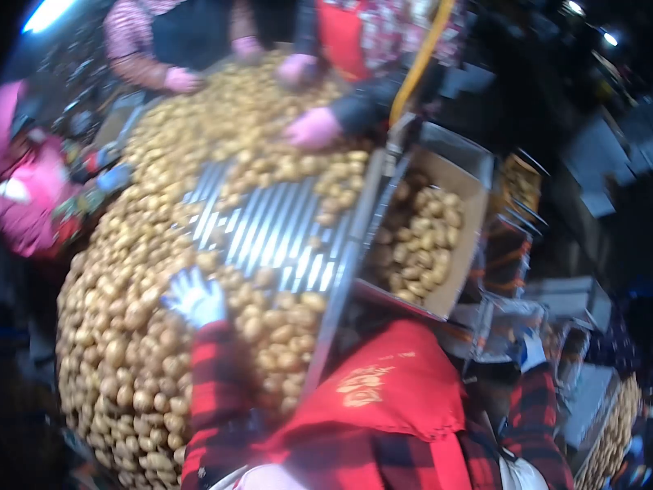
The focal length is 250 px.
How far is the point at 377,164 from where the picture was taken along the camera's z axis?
0.601 metres

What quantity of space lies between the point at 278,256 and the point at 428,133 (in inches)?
24.88

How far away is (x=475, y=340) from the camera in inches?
21.92

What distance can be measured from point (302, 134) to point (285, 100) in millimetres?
235

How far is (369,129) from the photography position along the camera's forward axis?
23.36 inches

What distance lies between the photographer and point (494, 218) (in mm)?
696

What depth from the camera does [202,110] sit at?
67.2 centimetres

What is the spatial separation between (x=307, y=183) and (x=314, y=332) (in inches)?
14.63

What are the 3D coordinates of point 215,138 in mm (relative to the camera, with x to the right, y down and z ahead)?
(-335, -320, 649)

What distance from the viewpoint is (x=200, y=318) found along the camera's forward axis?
0.457m

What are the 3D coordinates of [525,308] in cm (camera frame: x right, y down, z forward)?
(61.8, 19.4, 57.9)

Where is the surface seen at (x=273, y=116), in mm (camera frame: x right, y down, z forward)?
(-160, -384, 666)

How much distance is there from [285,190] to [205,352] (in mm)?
434

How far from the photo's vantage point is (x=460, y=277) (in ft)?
1.865

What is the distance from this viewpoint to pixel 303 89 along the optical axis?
2.228 feet

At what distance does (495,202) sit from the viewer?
680 mm
